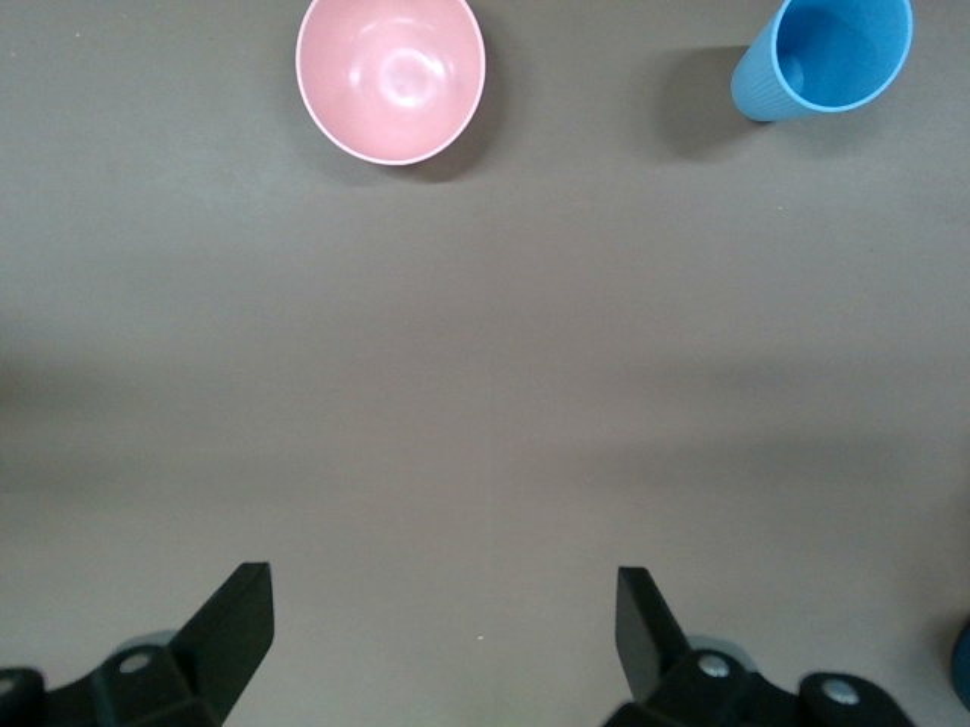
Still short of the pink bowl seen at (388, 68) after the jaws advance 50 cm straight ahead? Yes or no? no
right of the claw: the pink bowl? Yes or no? no
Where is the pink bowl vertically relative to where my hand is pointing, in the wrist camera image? 25.5 cm up
